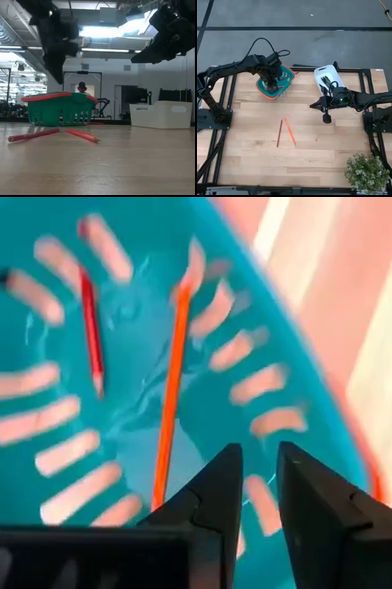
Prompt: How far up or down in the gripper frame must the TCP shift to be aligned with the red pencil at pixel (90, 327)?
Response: 20 mm up

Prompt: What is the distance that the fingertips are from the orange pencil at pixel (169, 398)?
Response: 134 mm

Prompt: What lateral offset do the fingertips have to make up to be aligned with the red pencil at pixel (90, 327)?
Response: 98 mm left

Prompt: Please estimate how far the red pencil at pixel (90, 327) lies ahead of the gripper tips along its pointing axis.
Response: 131 mm

